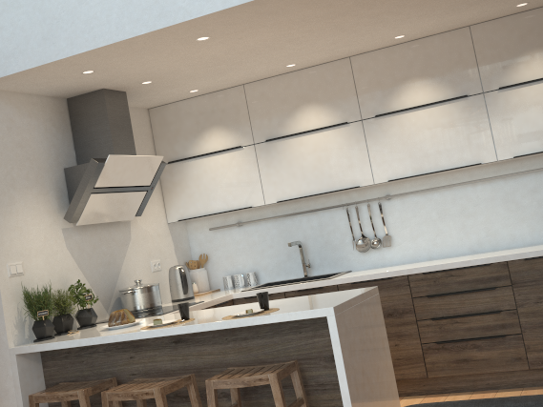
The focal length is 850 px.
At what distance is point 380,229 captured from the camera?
6.45 meters

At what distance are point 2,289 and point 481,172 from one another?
3.40m

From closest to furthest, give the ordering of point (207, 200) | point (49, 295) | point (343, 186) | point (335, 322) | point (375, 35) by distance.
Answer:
point (335, 322)
point (49, 295)
point (375, 35)
point (343, 186)
point (207, 200)

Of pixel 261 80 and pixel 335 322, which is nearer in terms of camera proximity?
pixel 335 322

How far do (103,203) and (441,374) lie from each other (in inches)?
98.8

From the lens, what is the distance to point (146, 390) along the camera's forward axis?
4177 mm

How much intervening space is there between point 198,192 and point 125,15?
2.39 meters

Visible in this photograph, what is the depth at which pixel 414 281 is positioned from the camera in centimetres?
578

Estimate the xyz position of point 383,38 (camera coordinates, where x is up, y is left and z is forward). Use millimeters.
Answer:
(1117, -753, 5735)

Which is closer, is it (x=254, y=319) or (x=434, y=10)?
(x=254, y=319)

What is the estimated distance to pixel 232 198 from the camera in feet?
21.5

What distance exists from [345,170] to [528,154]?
125 centimetres

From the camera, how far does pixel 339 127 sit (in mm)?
6209

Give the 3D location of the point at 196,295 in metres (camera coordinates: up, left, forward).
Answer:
(-0.72, 0.59, 6.66)

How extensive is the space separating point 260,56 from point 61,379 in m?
2.40

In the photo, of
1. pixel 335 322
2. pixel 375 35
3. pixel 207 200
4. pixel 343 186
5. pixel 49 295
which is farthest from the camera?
pixel 207 200

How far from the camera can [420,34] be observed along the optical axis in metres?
5.84

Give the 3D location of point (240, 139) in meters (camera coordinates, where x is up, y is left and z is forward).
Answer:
(0.49, 0.24, 6.51)

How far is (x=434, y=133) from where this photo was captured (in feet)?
19.5

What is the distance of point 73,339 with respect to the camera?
15.4 ft

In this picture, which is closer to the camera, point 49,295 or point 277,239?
point 49,295

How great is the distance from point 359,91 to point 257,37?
136cm

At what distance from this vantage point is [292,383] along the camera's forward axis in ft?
14.5
